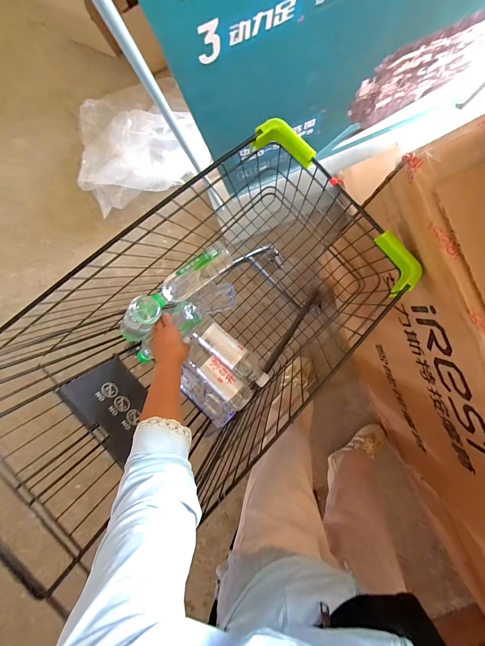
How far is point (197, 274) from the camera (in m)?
0.618
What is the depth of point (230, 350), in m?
0.669
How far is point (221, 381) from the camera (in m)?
0.681
